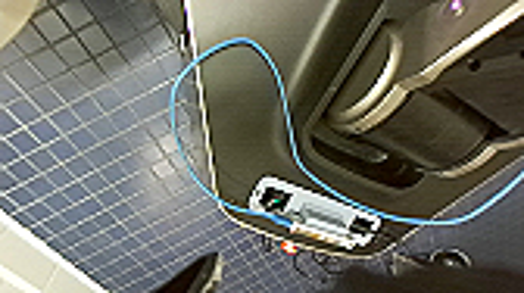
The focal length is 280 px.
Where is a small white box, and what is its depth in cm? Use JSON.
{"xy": [316, 213], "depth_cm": 38.8}
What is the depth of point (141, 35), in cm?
54.2
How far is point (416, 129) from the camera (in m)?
0.282
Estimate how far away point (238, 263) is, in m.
0.886
